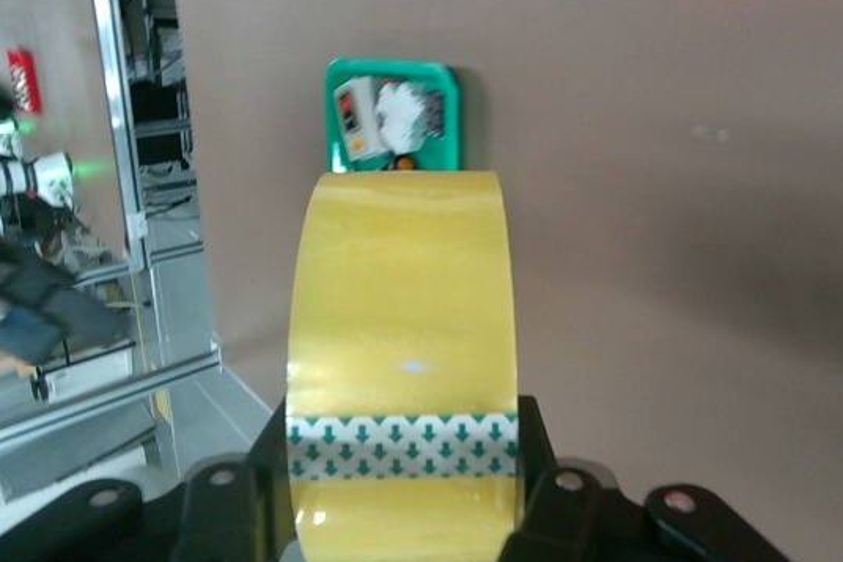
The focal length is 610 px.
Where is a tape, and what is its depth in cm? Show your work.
Location: (400, 353)
Edges: (288, 372), (515, 367)
Size in the image = sqrt((515 - 288)**2 + (372 - 367)**2) = 227 px
Real size ~ 5.0 cm
Depth = focal length * real size / size in the image = 610 * 5.0 / 227 = 13.4 cm
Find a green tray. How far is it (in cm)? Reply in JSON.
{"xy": [439, 155], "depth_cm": 73.9}
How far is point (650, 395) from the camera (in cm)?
59.2
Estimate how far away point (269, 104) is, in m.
1.050
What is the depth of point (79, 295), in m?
0.322
